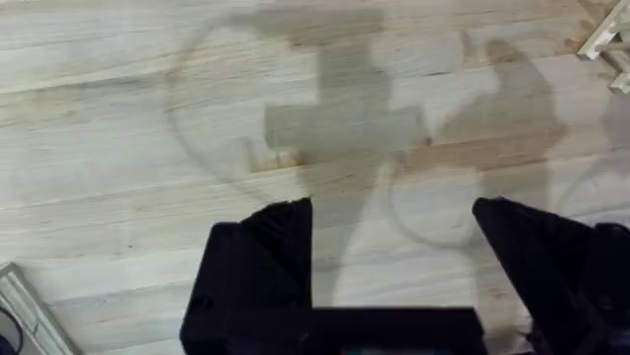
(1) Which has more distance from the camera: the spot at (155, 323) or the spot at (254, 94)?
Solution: the spot at (155, 323)
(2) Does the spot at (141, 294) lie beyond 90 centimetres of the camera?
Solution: no
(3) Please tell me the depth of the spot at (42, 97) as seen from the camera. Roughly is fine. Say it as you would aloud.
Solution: forty-two centimetres
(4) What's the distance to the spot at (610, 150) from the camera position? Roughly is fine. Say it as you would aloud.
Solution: forty-nine centimetres
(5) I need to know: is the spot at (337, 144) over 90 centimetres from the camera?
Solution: no
